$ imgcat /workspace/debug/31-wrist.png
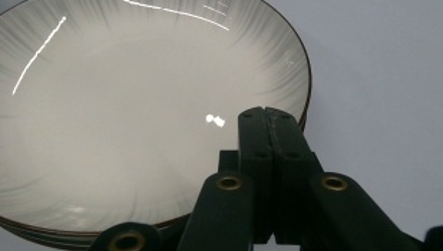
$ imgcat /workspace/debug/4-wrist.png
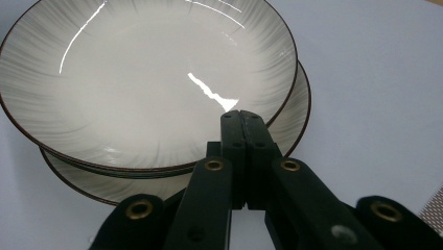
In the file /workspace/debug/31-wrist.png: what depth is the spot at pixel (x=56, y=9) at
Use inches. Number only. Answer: 8.1
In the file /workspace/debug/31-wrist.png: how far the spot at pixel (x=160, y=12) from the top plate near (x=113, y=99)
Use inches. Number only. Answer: 3.0
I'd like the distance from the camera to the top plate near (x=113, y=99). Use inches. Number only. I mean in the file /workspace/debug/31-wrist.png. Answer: 7.9
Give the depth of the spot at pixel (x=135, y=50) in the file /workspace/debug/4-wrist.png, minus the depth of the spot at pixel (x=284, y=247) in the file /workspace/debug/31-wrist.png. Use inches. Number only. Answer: 1.7
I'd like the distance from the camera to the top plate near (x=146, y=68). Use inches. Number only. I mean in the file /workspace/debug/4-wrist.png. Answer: 7.3
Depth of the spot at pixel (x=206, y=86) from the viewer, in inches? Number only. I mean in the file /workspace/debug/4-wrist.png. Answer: 7.1
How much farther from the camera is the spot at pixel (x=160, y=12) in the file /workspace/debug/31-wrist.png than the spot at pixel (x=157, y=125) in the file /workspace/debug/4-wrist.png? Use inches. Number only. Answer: 2.9
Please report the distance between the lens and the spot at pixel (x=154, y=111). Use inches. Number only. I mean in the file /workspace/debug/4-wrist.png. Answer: 6.5
